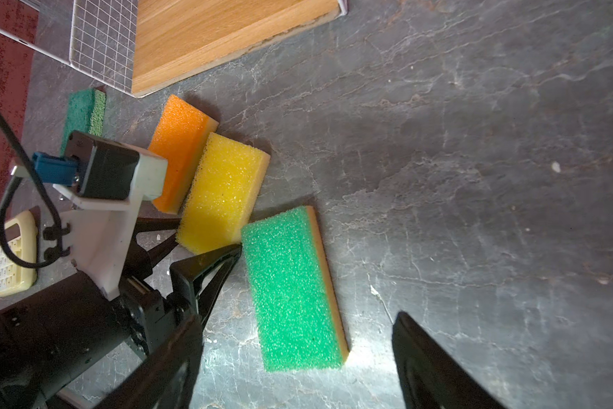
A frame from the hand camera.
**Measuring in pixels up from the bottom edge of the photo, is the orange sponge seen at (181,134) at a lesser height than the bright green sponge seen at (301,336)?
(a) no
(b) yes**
a

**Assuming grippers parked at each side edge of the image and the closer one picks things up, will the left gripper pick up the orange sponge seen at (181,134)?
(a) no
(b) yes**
b

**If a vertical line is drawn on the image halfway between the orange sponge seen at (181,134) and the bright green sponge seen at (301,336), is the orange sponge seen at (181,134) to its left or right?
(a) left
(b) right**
a

